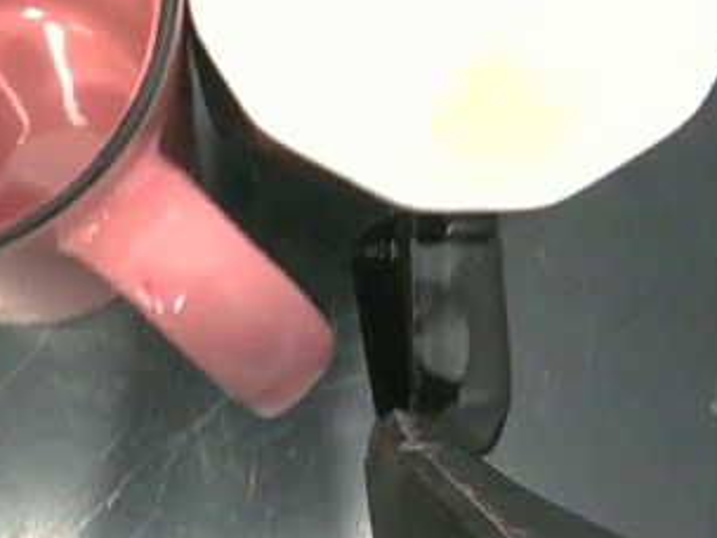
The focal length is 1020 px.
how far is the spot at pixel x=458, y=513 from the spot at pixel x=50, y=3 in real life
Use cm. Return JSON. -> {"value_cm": 17.6}
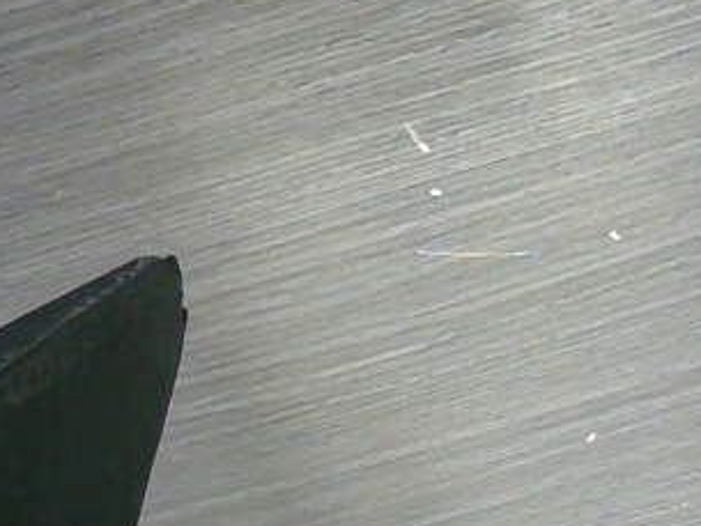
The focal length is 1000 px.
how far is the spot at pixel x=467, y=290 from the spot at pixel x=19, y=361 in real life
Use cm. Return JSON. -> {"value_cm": 20.8}
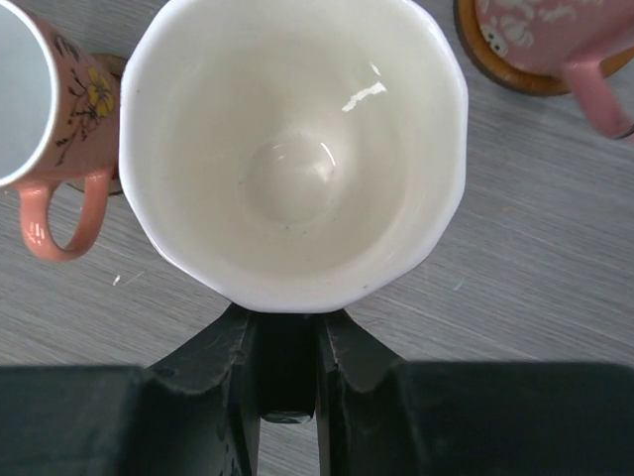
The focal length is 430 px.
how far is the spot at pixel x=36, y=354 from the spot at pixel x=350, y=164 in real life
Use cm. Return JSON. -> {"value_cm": 29.2}
